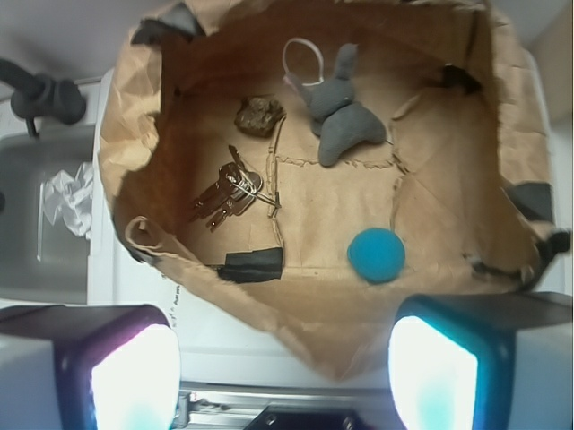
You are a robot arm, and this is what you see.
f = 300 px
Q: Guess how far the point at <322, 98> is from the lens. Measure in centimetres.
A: 22.3
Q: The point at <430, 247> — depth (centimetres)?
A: 23.6
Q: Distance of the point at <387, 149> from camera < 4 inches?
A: no
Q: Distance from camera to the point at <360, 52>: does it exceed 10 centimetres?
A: yes
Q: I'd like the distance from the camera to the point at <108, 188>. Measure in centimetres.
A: 13.9
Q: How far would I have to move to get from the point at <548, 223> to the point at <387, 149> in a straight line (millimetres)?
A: 144
